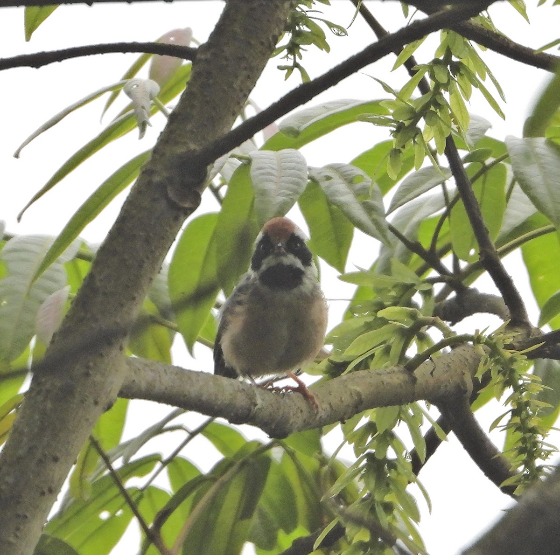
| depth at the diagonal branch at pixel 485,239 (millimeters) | 438 |
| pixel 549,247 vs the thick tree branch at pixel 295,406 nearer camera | thick tree branch at pixel 295,406 |
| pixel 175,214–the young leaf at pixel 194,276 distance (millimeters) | 120 |
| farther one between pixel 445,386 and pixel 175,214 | pixel 445,386 |
